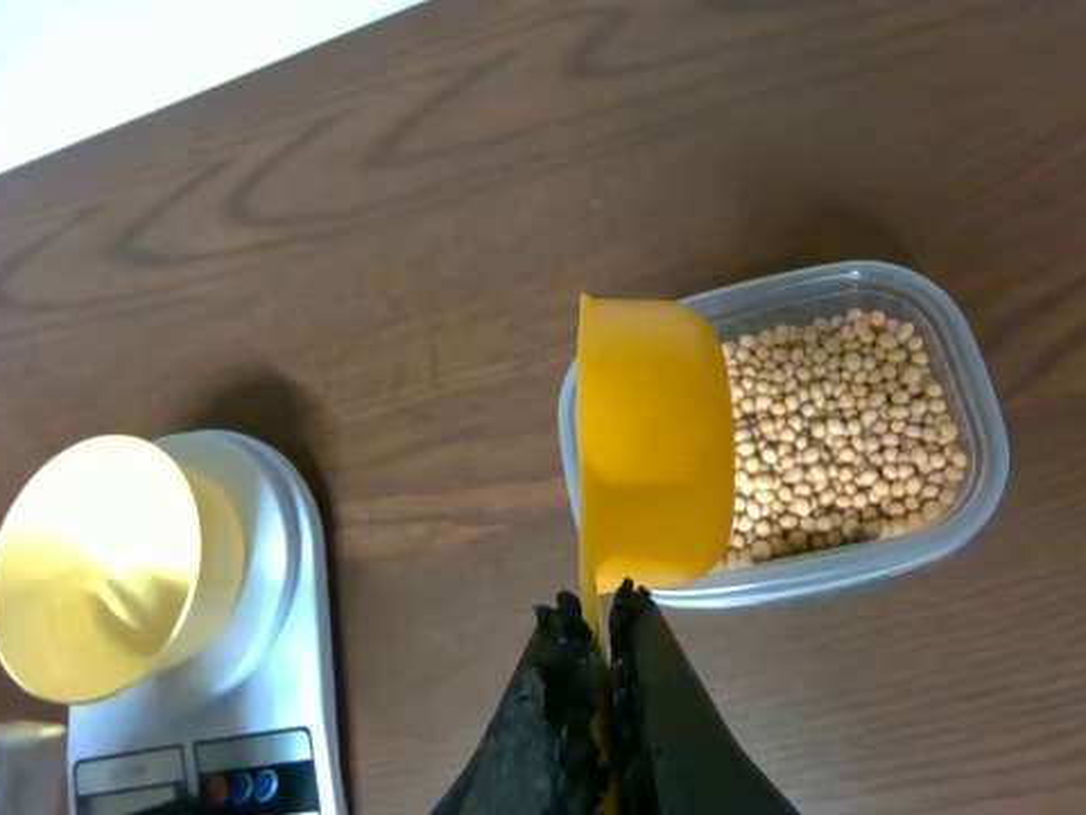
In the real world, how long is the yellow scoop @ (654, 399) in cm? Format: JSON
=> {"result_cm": 4.3}
